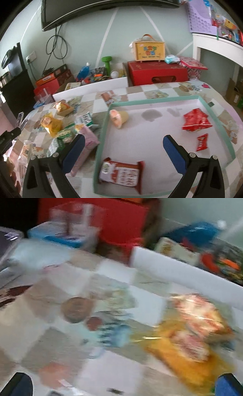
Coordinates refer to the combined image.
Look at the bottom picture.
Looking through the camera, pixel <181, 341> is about 22.2 cm away.
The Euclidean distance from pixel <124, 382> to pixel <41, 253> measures 29.7 cm.
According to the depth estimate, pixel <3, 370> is 18.9 cm from the camera.
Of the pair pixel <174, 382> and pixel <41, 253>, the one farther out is pixel <41, 253>.
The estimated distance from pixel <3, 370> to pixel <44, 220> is 49.9 cm.
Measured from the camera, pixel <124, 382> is 21.9 cm away.
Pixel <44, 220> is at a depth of 57.7 cm.
